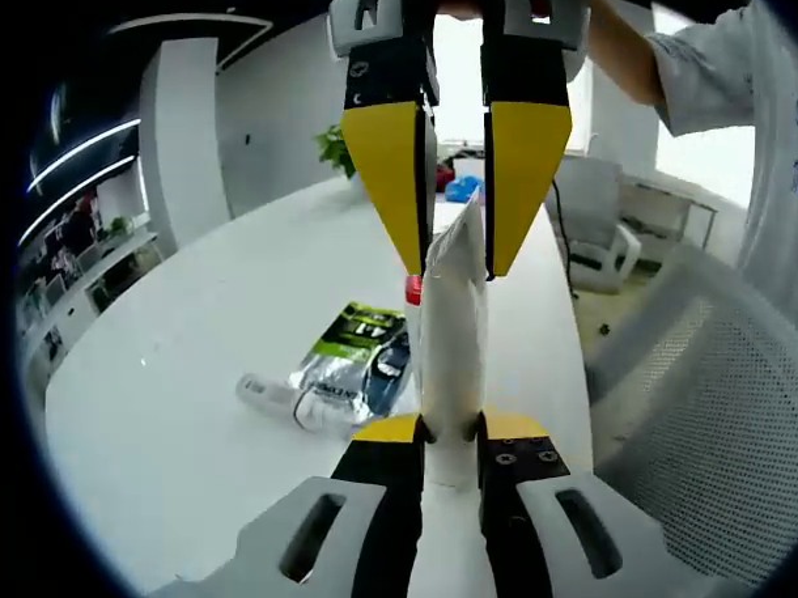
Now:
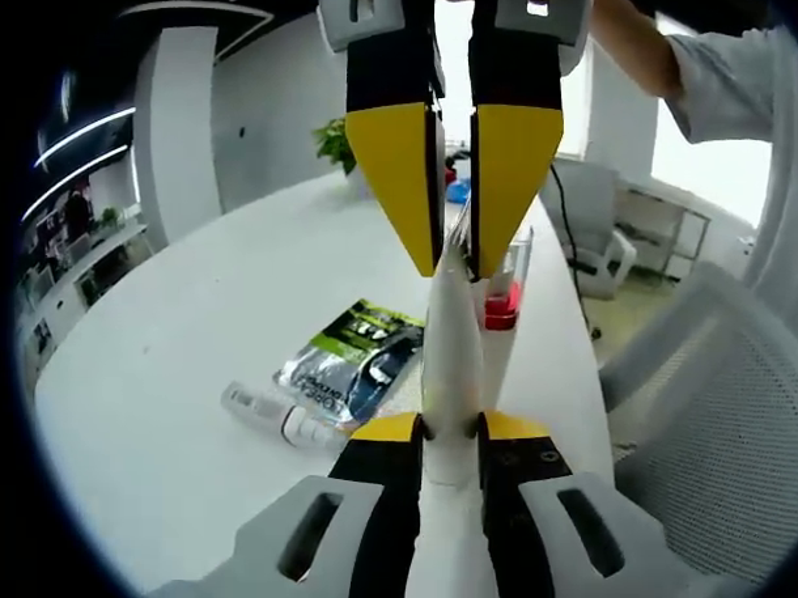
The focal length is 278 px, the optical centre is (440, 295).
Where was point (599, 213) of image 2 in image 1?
[602, 208]
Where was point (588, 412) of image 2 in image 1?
[571, 402]
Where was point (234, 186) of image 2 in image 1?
[241, 192]
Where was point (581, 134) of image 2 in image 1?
[585, 129]
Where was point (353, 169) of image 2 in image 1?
[354, 173]
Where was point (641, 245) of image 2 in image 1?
[647, 239]
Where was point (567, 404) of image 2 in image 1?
[550, 395]
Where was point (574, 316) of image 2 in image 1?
[565, 309]
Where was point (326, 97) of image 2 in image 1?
[327, 102]
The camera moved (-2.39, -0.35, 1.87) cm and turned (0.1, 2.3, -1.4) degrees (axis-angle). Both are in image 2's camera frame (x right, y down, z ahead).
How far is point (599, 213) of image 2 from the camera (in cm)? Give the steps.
Match in image 1: (602, 208)
Lens distortion: too large to triangulate
Depth ≈ 128.3 cm
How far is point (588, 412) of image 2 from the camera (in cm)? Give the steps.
Match in image 1: (571, 402)
Lens distortion: too large to triangulate
Depth ≈ 21.3 cm
